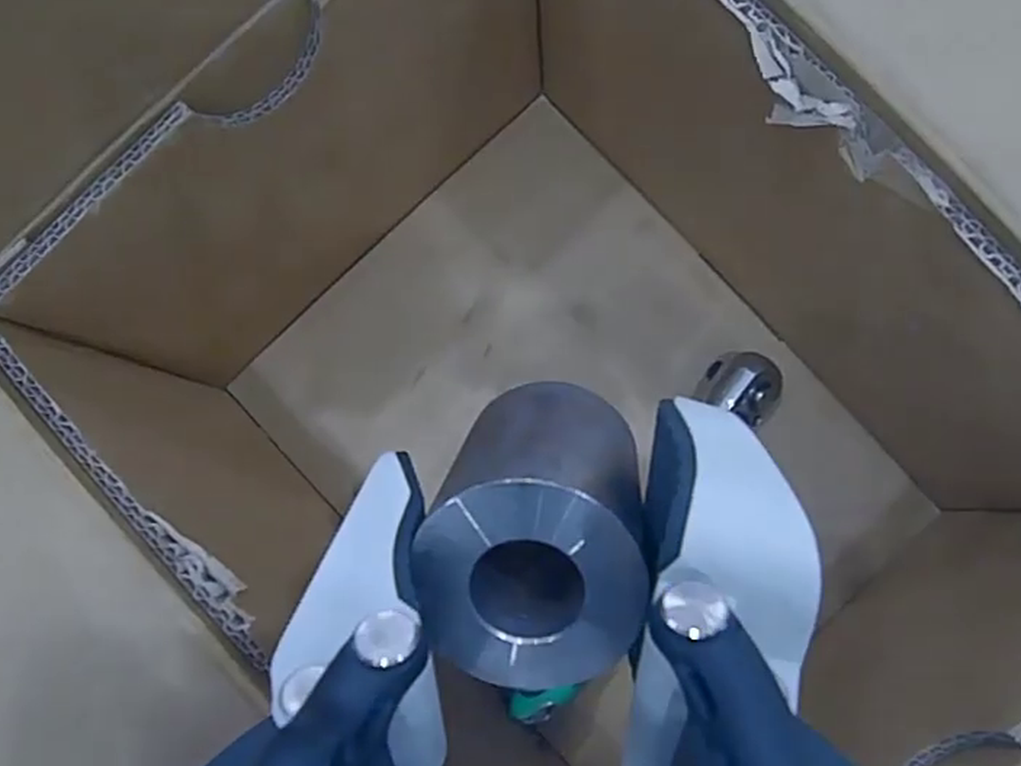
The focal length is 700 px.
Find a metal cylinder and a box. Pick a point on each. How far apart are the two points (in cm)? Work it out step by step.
Metal cylinder: pixel (533, 590), depth ≈ 11.7 cm
Box: pixel (959, 23), depth ≈ 18.0 cm
Offset in the image plane ≈ 17.9 cm
Depth offset = 18.0 − 11.7 = 6.3 cm
Distance = √(offset in the image plane² + depth offset²) = √(17.9² + 6.3²) = 19.0 cm
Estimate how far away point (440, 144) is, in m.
0.317
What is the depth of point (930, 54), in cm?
18.3
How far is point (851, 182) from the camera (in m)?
0.211
